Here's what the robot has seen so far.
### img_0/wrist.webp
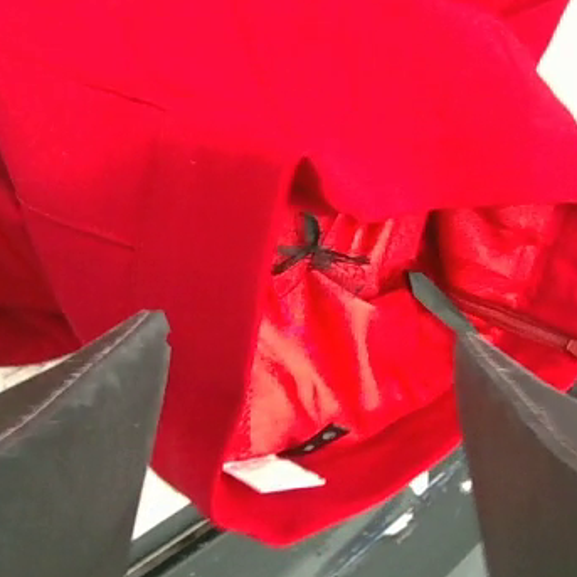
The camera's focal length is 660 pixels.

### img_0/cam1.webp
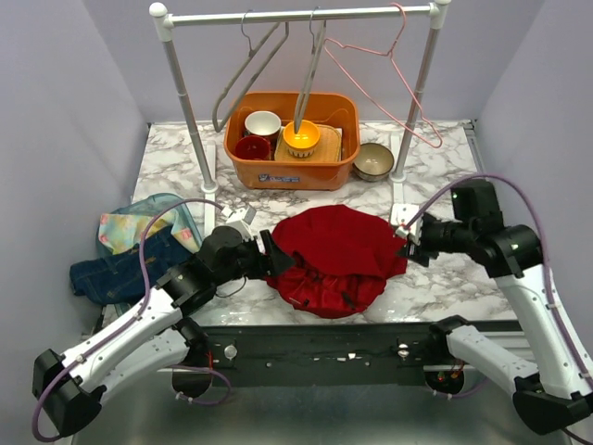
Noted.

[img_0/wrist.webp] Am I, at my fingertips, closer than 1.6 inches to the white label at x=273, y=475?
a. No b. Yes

a. No

